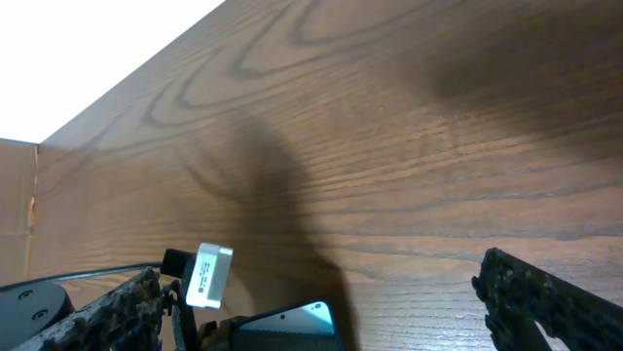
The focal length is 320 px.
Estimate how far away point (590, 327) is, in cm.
5.9
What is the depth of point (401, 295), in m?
0.238
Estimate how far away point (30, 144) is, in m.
0.777
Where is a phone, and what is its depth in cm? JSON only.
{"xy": [295, 328], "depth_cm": 24.1}
